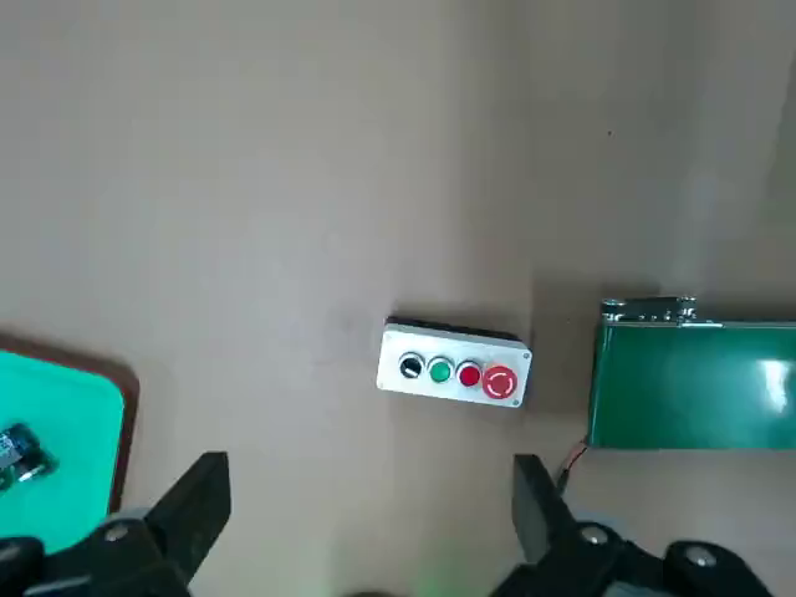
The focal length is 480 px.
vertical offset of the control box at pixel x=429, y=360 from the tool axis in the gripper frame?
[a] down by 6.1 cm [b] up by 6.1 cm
[a]

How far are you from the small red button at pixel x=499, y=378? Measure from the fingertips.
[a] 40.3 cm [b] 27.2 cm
[a]

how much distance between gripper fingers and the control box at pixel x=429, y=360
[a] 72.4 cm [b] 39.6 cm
[b]

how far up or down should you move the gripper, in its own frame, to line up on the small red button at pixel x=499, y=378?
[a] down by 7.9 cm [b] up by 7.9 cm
[a]

